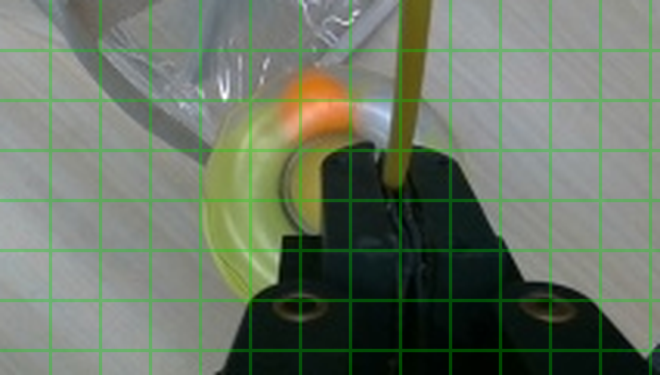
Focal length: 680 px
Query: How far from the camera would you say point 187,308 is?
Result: 382 mm.
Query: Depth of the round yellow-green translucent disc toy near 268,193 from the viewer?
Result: 165 mm.
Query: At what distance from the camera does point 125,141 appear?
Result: 380 mm.
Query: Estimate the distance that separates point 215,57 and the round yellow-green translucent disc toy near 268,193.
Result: 236 mm.
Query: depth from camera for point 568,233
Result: 401 mm.
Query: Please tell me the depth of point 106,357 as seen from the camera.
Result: 379 mm.
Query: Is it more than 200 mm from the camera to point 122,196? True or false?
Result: True.
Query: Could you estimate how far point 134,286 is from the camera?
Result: 380 mm.
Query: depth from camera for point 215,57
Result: 383 mm.
